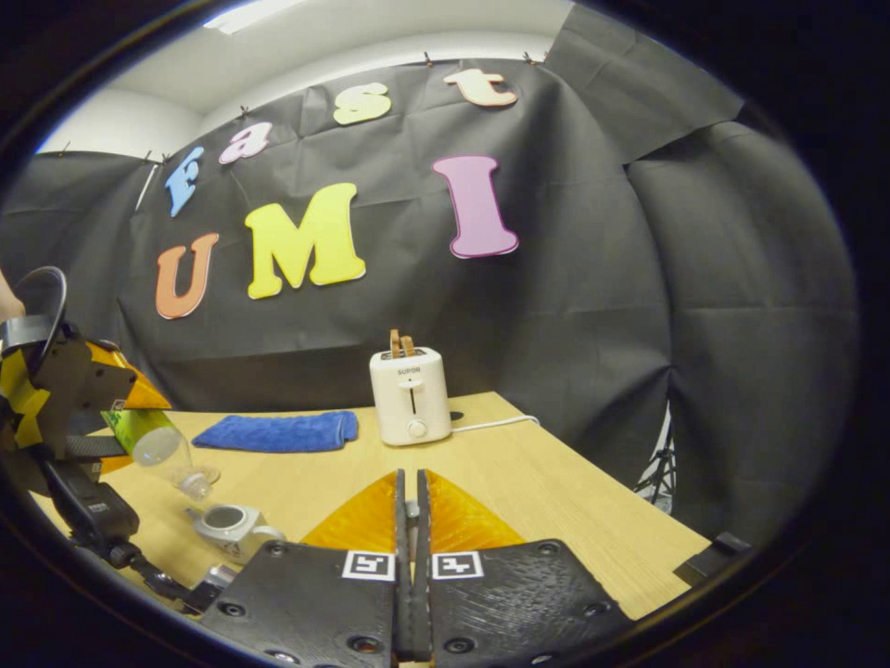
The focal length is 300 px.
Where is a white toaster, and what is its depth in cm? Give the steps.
Pixel: (405, 377)
Opposite edges: (375, 401), (446, 391)
Size in the image = √((446 - 375)² + (401 - 391)²) = 72 px
Actual size ≈ 12.1 cm
Depth = focal length × actual size / size in the image = 300 × 12.1 / 72 = 50.4 cm
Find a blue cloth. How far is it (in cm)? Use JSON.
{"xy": [306, 432], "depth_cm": 53.2}
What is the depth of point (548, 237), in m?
0.609
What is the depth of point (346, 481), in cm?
36.6
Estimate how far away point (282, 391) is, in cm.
72.1
